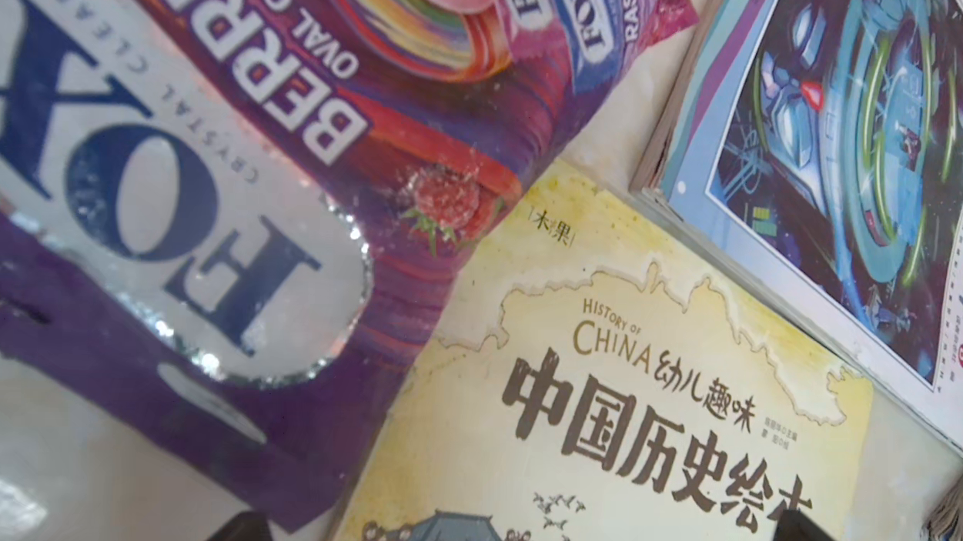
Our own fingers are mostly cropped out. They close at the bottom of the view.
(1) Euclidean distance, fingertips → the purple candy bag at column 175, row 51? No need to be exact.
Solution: 10 centimeters away.
